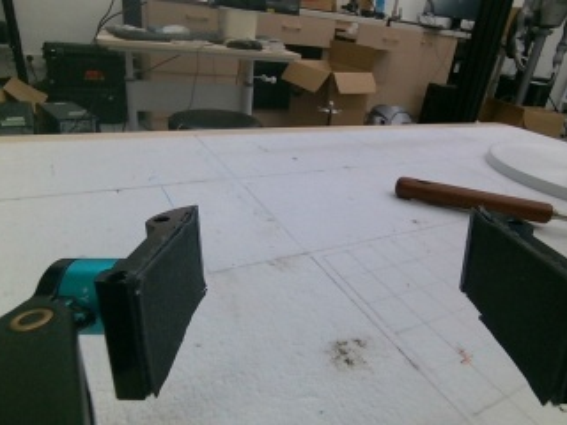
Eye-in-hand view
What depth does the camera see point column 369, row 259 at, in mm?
241 millimetres from the camera.

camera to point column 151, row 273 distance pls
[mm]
Looks like 73 millimetres.

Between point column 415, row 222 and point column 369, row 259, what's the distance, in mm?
76 millimetres

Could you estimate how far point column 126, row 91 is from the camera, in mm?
It's about 1844 millimetres away.

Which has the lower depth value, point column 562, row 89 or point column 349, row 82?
Going with point column 349, row 82.

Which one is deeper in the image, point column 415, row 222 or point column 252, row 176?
Point column 252, row 176 is the more distant one.

